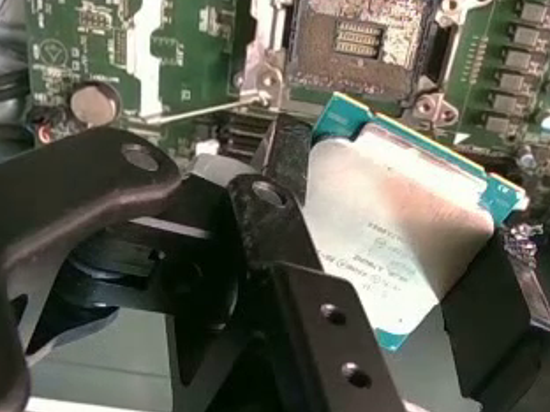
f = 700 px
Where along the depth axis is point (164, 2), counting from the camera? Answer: 12.0 inches
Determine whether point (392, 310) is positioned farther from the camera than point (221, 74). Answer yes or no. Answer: no
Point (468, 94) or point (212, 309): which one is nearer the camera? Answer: point (212, 309)
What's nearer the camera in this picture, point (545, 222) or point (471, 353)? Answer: point (471, 353)
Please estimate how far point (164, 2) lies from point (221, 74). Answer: 1.5 inches
